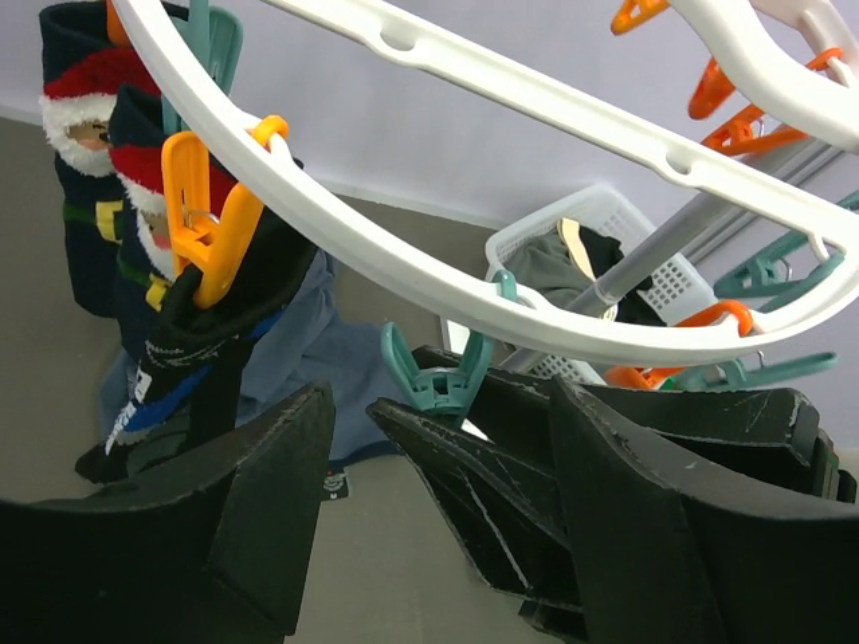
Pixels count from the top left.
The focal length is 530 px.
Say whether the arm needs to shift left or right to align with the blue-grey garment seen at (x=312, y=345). left
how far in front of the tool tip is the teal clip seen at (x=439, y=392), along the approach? 14 millimeters
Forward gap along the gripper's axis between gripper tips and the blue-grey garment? 252 millimeters
